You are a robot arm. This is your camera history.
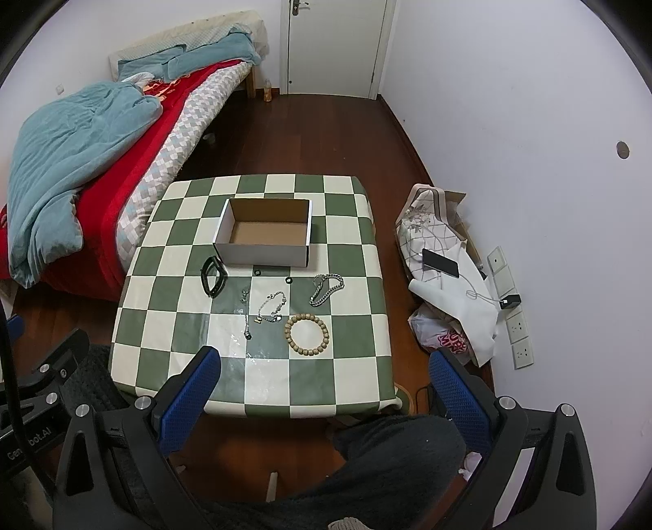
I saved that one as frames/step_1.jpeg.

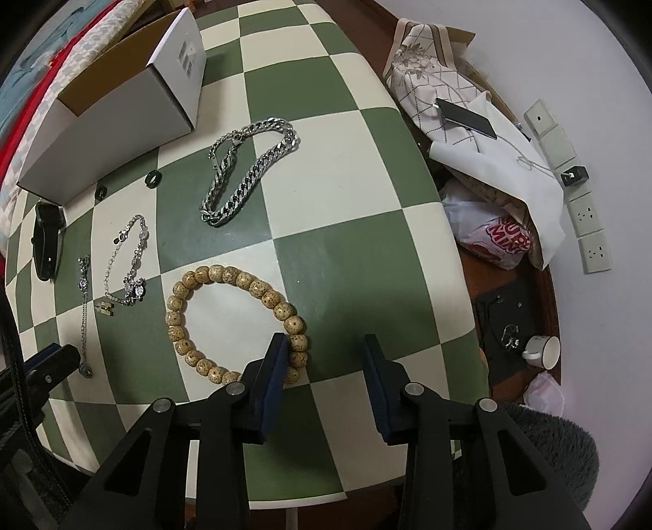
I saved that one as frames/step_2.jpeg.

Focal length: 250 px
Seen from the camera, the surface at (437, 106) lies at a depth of 42 cm.
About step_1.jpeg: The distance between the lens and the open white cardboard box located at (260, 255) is 47 cm.
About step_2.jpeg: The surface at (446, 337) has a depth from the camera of 13 cm.
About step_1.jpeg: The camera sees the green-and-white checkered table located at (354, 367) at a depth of 42 cm.
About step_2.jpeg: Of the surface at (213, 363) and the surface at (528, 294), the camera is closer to the surface at (213, 363).
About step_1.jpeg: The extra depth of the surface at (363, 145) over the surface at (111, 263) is 103 cm.
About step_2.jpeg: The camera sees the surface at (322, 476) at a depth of 12 cm.
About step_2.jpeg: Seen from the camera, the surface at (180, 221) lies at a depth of 14 cm.
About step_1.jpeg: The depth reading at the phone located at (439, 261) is 85 cm.
